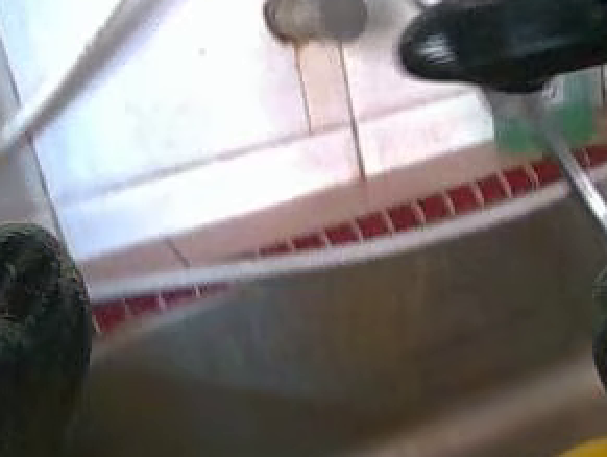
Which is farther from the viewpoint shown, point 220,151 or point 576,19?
point 220,151

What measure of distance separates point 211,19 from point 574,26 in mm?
290

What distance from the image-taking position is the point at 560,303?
50.2cm

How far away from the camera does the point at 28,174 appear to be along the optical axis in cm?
46.3

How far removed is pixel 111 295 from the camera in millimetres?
417

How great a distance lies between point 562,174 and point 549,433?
0.152m

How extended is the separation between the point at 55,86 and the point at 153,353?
0.500 ft

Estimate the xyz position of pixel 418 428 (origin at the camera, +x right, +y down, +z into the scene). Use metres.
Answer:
(0.067, 0.118, 0.491)

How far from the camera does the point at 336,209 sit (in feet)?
1.621

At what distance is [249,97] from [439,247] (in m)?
0.143

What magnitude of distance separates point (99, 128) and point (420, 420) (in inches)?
9.79

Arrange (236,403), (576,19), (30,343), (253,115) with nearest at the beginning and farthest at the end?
(30,343), (576,19), (236,403), (253,115)

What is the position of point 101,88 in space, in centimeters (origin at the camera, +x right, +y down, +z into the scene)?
(-11.2, -7.7, 46.8)

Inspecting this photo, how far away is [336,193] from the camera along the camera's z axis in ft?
1.714

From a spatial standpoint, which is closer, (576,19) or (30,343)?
(30,343)

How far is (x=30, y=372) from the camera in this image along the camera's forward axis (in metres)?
0.081

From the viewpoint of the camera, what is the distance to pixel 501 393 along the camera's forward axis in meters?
0.507

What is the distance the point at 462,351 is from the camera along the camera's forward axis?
0.492m

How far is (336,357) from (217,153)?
0.460ft

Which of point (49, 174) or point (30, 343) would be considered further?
point (49, 174)

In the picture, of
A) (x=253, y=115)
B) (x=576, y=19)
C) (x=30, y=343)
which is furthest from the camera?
(x=253, y=115)

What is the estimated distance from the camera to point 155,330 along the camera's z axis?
41.8 centimetres

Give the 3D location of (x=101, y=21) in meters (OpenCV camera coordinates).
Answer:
(-0.108, -0.109, 0.453)
